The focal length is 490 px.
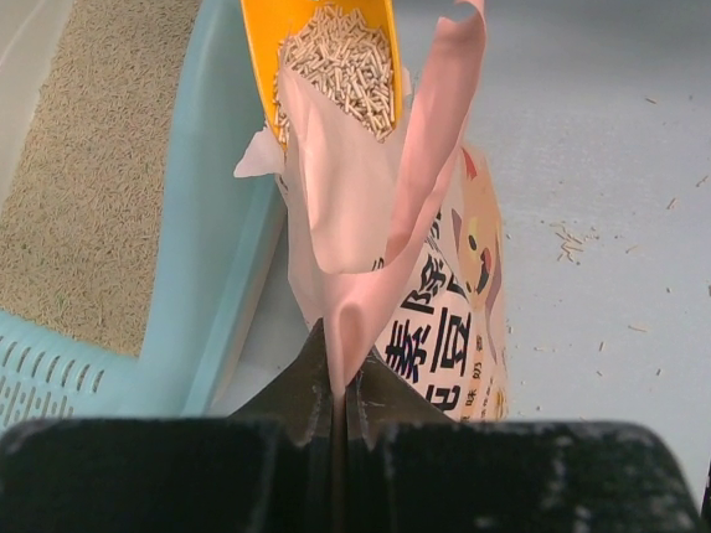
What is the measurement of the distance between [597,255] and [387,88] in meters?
0.257

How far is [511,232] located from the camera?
37.0cm

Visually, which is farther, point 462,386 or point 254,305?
point 254,305

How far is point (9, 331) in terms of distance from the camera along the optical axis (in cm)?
35.3

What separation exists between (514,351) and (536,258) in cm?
7.2

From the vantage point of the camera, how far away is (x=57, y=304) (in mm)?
441

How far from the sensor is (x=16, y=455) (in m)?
0.033

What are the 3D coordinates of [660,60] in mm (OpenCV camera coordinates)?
(224, -152, 354)

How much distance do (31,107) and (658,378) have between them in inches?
23.39

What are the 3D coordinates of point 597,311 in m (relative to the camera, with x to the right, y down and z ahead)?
(0.175, 0.033, 0.353)

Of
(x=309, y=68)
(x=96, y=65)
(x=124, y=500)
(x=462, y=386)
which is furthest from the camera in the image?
(x=96, y=65)

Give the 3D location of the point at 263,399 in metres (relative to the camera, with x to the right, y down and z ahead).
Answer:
(-0.016, 0.023, 0.085)

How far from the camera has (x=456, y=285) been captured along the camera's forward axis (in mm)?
185

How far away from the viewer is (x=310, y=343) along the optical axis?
0.118 meters

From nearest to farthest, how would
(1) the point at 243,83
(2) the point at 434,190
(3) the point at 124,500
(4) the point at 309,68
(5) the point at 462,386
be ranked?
(3) the point at 124,500 → (2) the point at 434,190 → (4) the point at 309,68 → (5) the point at 462,386 → (1) the point at 243,83

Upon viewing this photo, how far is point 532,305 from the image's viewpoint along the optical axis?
0.363 m

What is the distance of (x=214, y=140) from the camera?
0.276 metres

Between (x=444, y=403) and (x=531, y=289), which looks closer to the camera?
(x=444, y=403)

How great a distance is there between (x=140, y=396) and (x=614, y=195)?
0.354 meters

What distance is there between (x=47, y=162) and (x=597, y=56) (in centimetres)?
49.5

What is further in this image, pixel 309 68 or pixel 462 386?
pixel 462 386

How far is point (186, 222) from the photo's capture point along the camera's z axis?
278 mm

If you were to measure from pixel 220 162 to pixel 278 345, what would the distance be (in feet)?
0.569
